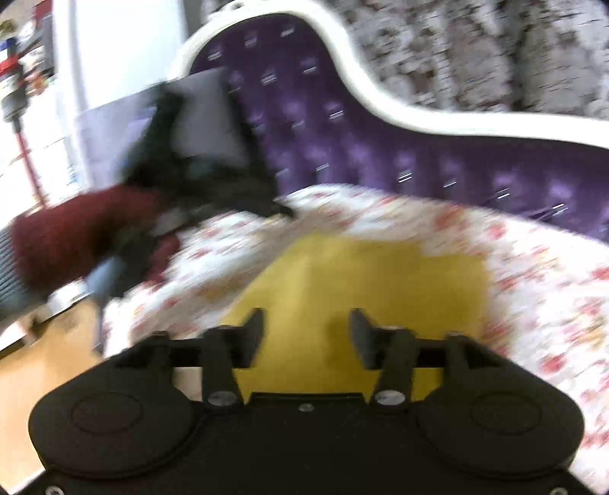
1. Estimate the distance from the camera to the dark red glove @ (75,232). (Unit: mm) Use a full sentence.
The camera is separated from the dark red glove @ (75,232) by 158 millimeters.
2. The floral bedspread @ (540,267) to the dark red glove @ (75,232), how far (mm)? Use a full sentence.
The vector from the floral bedspread @ (540,267) to the dark red glove @ (75,232) has a length of 470 millimeters.
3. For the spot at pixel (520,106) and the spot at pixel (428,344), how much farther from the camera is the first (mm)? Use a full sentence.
In this image, the spot at pixel (520,106) is behind the spot at pixel (428,344) by roughly 240 millimeters.
